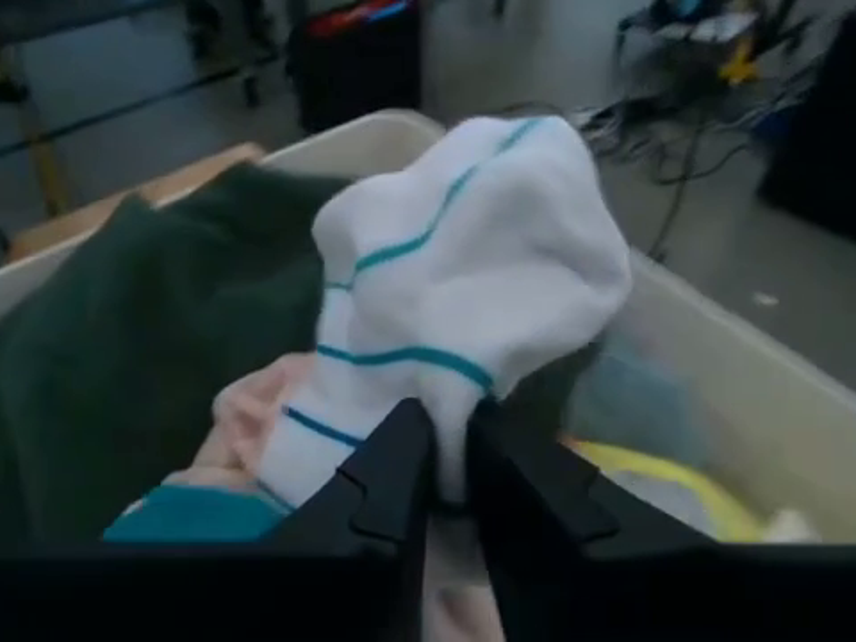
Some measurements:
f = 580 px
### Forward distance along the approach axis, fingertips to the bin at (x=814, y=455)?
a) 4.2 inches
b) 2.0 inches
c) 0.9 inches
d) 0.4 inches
a

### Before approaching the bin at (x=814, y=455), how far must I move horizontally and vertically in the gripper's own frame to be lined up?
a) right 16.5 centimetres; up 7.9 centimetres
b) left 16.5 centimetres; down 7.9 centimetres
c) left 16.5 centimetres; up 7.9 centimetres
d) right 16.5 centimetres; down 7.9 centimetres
d

